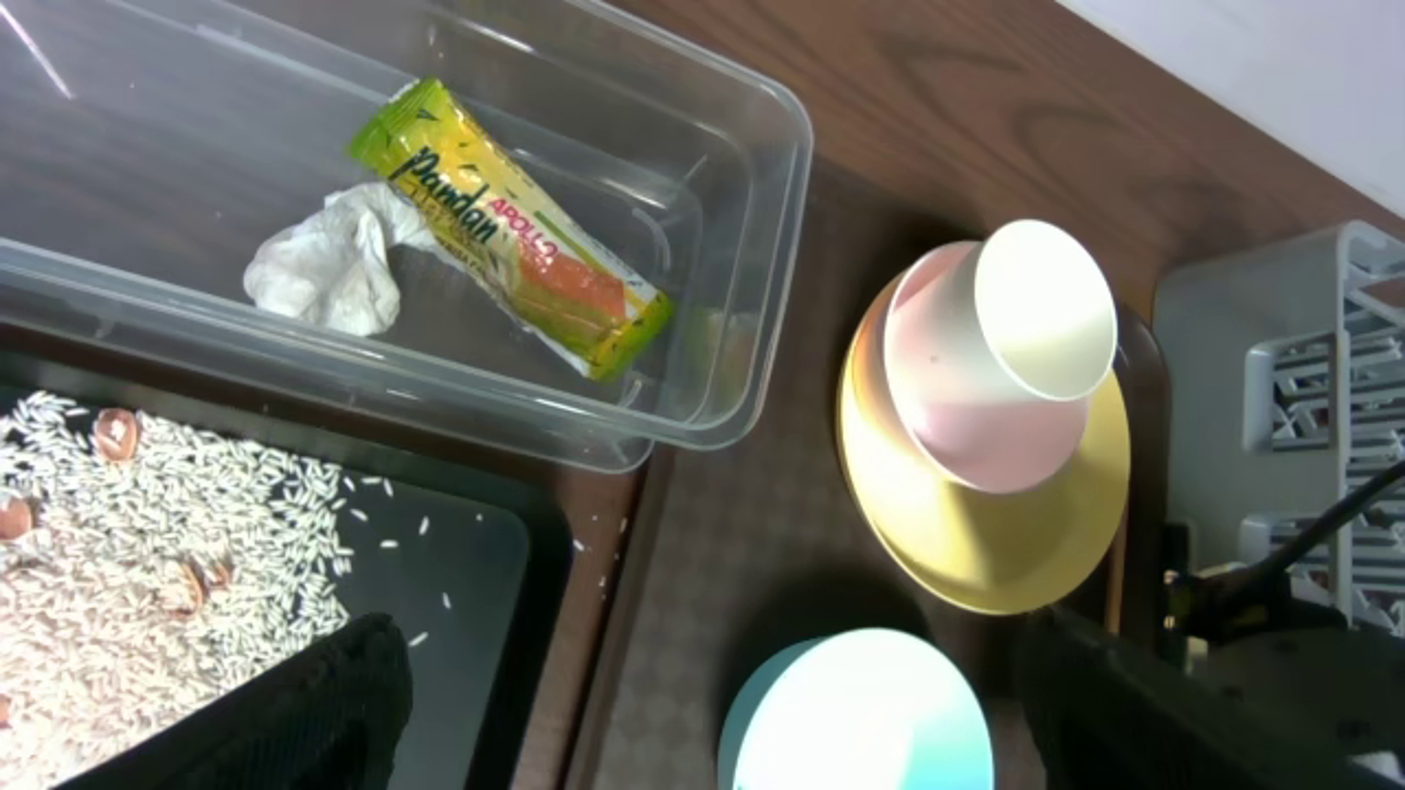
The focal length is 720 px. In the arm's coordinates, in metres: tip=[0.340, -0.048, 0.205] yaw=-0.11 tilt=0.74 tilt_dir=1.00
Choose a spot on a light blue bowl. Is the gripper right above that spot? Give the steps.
Light blue bowl: at (857, 714)
Spot straight below the gripper: (505, 571)
Gap right in the image ≈ 0.156 m
Gap up in the image ≈ -0.064 m
Image right, in the arm's axes = (cos(yaw), sin(yaw)) = (cos(-0.11), sin(-0.11)) = (0.994, -0.110)
Image up, in the arm's axes = (-sin(yaw), cos(yaw)) = (0.110, 0.994)
Move = gap right · image right + gap up · image up = 0.156 · (0.994, -0.110) + (-0.064) · (0.110, 0.994) = (0.148, -0.081) m
Goal = tip + move = (0.340, -0.048) + (0.148, -0.081) = (0.488, -0.129) m
Distance to move = √(0.148² + (-0.081)²) = 0.169 m
Lined up (within 0.02 m)? 0.169 ≥ 0.02, so no
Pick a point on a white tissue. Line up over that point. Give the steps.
White tissue: at (319, 281)
Spot straight below the gripper: (505, 571)
Gap right in the image ≈ -0.074 m
Gap up in the image ≈ 0.099 m
Image right, in the arm's axes = (cos(yaw), sin(yaw)) = (cos(-0.11), sin(-0.11)) = (0.994, -0.110)
Image up, in the arm's axes = (-sin(yaw), cos(yaw)) = (0.110, 0.994)
Move = gap right · image right + gap up · image up = -0.074 · (0.994, -0.110) + 0.099 · (0.110, 0.994) = (-0.063, 0.107) m
Goal = tip + move = (0.340, -0.048) + (-0.063, 0.107) = (0.277, 0.059) m
Distance to move = √((-0.063)² + 0.107²) = 0.124 m
Lined up before the move (within 0.02 m)? 0.124 ≥ 0.02, so no
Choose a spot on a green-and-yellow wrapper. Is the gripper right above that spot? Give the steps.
Green-and-yellow wrapper: at (534, 260)
Spot straight below the gripper: (505, 571)
Gap right in the image ≈ 0.000 m
Gap up in the image ≈ 0.124 m
Image right, in the arm's axes = (cos(yaw), sin(yaw)) = (cos(-0.11), sin(-0.11)) = (0.994, -0.110)
Image up, in the arm's axes = (-sin(yaw), cos(yaw)) = (0.110, 0.994)
Move = gap right · image right + gap up · image up = 0.000 · (0.994, -0.110) + 0.124 · (0.110, 0.994) = (0.014, 0.123) m
Goal = tip + move = (0.340, -0.048) + (0.014, 0.123) = (0.354, 0.075) m
Distance to move = √(0.014² + 0.123²) = 0.124 m
Lined up (within 0.02 m)? 0.124 ≥ 0.02, so no
